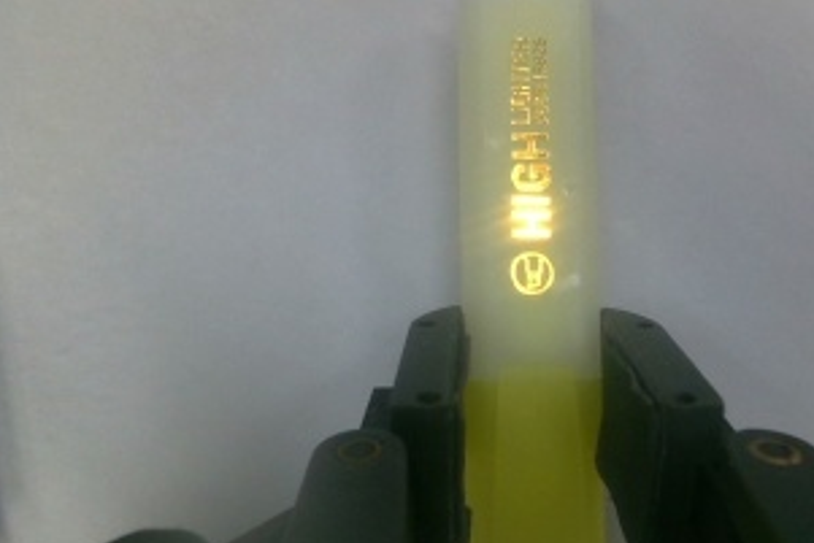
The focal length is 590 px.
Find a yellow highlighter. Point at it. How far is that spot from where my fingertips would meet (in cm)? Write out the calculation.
Where the fingertips would meet: at (524, 355), depth ≈ 11.2 cm
Yellow highlighter: at (528, 190), depth ≈ 8.5 cm
Forward = object depth - fingertip depth = 8.5 - 11.2 = -2.7 cm
Right of the fingertips ≈ -0.1 cm
Down from the fingertips ≈ -2.5 cm
Distance = sqrt(forward^2 + right^2 + down^2) = sqrt((-2.7)^2 + (-0.1)^2 + (-2.5)^2) = 3.7 cm
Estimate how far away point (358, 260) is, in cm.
11.7
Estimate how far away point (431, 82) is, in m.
0.124
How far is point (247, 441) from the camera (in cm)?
11.0
